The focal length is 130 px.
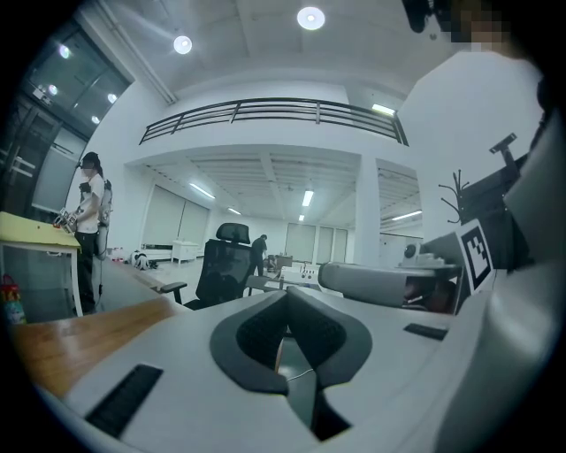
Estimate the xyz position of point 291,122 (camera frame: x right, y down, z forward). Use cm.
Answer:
(10.4, -150.4, 168.5)

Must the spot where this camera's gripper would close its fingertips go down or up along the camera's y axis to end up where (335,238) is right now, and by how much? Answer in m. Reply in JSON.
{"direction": "down", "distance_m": 0.593}

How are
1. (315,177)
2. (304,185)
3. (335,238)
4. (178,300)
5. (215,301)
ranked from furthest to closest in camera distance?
(335,238)
(304,185)
(315,177)
(215,301)
(178,300)

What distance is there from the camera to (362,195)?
149.5 cm

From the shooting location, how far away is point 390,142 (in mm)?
1515

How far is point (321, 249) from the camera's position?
5888mm

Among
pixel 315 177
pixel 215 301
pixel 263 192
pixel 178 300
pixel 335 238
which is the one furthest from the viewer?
pixel 335 238

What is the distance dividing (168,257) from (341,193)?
6120 mm

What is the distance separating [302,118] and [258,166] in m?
1.29

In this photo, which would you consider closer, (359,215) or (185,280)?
(359,215)

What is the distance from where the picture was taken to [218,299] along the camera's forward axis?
99.4 cm

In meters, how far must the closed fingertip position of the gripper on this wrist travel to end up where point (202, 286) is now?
1.27

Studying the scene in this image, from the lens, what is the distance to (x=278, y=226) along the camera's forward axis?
588.9cm

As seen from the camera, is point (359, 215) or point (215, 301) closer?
point (215, 301)

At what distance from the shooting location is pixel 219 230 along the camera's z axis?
1198 millimetres

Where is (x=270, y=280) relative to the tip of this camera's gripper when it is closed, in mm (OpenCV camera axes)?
(-203, 723, 1637)

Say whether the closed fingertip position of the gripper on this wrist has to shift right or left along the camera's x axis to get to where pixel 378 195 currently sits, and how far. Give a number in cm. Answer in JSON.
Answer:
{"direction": "right", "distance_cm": 114.2}

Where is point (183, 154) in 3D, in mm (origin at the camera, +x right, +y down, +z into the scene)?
(-1802, -1257, 1891)

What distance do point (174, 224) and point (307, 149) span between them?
5260 mm

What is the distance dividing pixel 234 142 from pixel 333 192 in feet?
8.69

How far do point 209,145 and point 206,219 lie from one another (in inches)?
201.25

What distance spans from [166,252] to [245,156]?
4433 millimetres

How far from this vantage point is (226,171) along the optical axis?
295.1 cm

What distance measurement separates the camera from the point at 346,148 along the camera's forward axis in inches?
60.43

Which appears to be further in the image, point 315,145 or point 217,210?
point 217,210

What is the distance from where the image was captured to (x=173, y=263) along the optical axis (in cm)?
387.4

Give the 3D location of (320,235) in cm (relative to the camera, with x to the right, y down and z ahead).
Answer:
(166.5, 51.8, 599.9)
